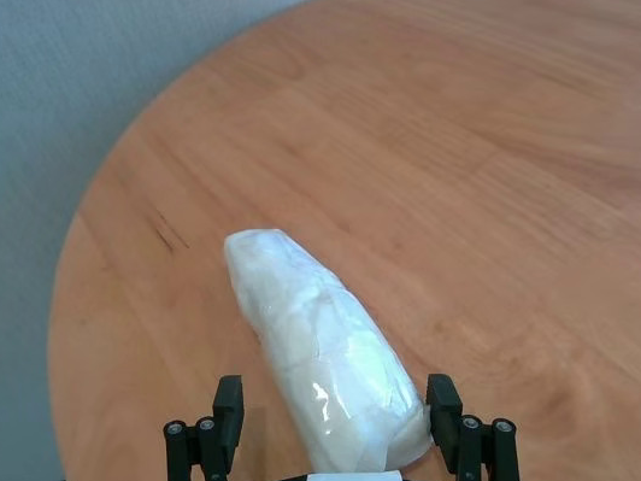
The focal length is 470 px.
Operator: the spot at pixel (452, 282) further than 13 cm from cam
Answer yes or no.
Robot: Yes.
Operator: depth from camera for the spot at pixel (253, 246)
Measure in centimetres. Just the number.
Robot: 21.3
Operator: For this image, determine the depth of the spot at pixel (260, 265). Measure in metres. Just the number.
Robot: 0.204
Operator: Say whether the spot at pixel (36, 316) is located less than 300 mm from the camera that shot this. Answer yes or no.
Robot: No.
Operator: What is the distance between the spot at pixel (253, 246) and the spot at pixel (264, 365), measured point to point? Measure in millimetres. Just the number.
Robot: 56
